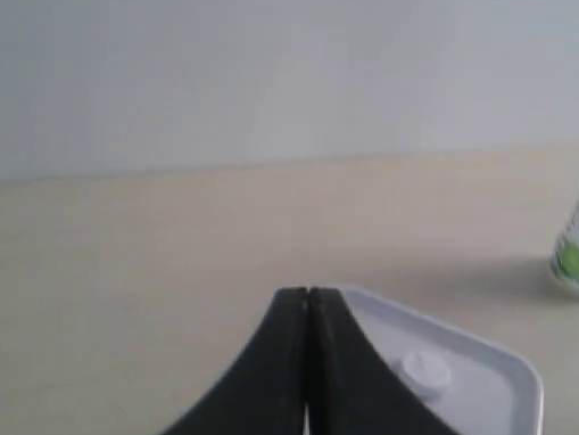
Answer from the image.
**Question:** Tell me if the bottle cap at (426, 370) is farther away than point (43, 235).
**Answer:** no

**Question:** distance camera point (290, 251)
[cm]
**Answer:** 58.4 centimeters

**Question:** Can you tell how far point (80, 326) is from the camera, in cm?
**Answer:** 47.4 centimeters

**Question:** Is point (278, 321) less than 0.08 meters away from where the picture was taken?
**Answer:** no

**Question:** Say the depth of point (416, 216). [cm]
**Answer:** 66.3 centimeters

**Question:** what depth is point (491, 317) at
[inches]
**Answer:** 20.9 inches

